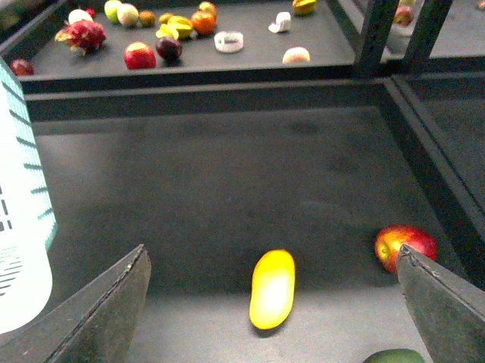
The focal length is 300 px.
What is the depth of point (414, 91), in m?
0.76
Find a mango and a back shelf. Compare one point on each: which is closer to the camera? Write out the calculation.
Mango: pixel (273, 289), depth ≈ 42.6 cm
Back shelf: pixel (250, 57), depth ≈ 95.7 cm
Comparison: 42.6 < 95.7
Answer: mango
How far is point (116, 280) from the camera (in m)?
0.08
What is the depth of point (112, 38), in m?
1.09
